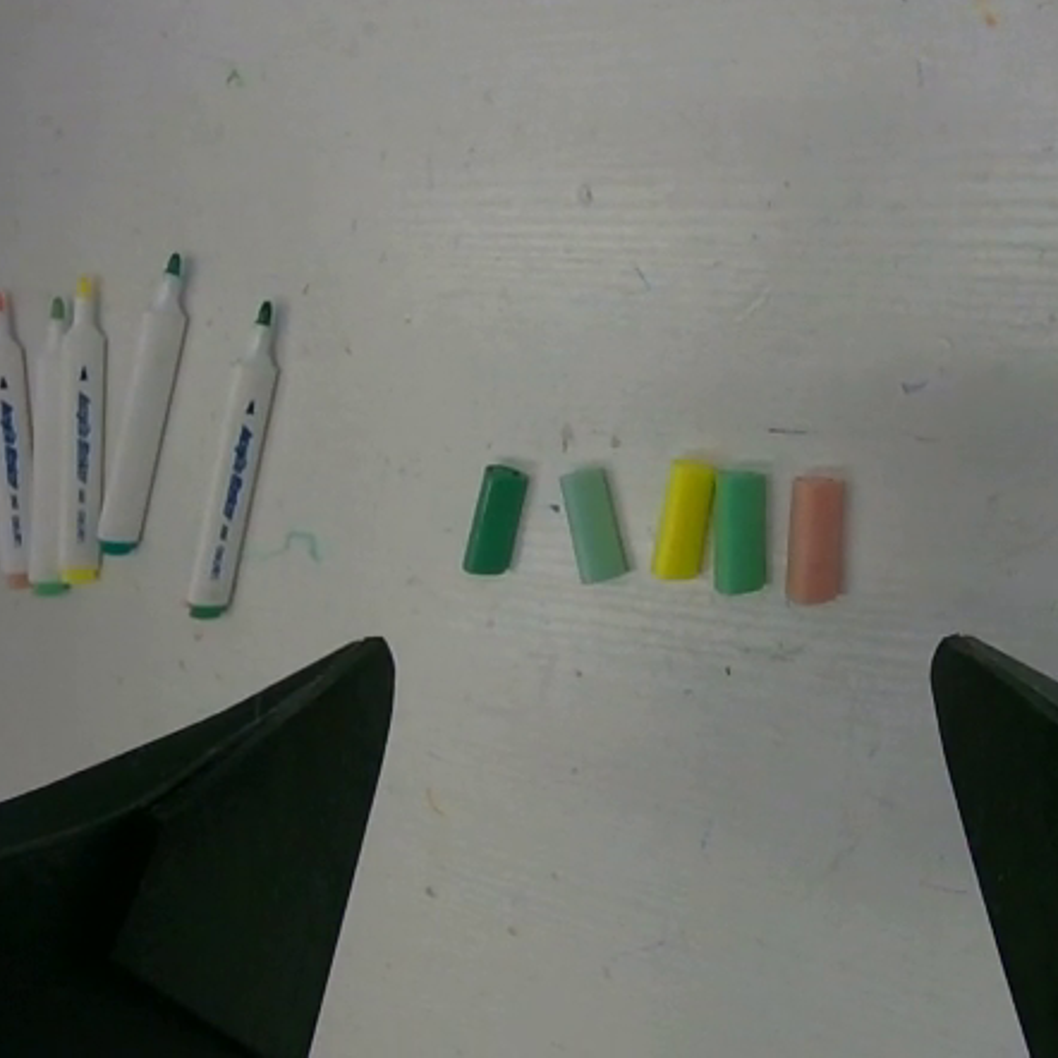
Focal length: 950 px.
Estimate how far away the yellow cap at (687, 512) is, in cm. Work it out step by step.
Physical size ≈ 3.1 cm
Edge pixels: (673, 581), (697, 464)
Size in pixels = √((697 - 673)² + (581 - 464)²) = 119 px
Distance = focal length · physical size / size in pixels = 950 · 3.1 / 119 = 24.7 cm
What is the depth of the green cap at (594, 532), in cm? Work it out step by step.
Physical size ≈ 3.0 cm
Edge pixels: (581, 470), (605, 578)
Size in pixels = √((605 - 581)² + (578 - 470)²) = 111 px
Distance = focal length · physical size / size in pixels = 950 · 3.0 / 111 = 25.7 cm
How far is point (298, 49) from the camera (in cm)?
27.9
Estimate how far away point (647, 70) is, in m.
0.236
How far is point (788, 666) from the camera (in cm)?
24.6
